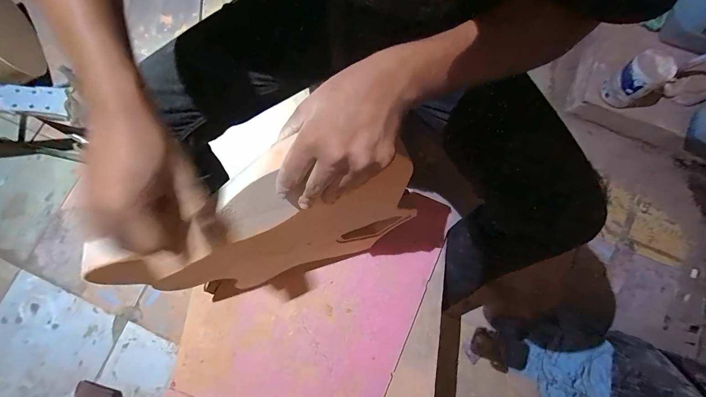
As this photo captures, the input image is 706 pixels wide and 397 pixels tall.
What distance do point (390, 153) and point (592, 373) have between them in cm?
95.0

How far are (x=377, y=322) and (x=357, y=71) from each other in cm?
42.1

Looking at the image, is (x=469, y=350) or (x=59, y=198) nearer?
(x=469, y=350)

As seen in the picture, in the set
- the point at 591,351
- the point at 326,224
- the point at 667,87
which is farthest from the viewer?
the point at 667,87

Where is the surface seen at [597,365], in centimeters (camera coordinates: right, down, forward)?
(64.9, 44.2, 81.5)

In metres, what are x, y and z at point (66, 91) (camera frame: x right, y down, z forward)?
(-0.745, -0.278, 0.800)

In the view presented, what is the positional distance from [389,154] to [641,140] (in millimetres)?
1182

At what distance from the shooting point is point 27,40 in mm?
1058

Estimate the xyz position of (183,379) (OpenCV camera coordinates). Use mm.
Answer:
(-288, 309, 523)

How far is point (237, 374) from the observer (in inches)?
20.32

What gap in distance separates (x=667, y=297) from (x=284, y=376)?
1133mm

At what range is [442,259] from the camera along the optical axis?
55.4cm

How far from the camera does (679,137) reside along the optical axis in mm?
955

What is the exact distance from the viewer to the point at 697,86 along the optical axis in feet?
3.036

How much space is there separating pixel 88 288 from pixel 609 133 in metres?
1.776

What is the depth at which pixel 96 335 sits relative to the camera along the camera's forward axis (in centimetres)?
91.9

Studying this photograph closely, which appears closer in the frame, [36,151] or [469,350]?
[469,350]

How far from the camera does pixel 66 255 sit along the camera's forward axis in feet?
3.224

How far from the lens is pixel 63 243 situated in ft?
3.243

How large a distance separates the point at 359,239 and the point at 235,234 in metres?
0.203

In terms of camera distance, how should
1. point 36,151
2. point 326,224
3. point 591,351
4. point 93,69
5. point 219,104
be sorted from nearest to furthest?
point 93,69 < point 326,224 < point 219,104 < point 591,351 < point 36,151

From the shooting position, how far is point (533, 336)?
2.942 ft
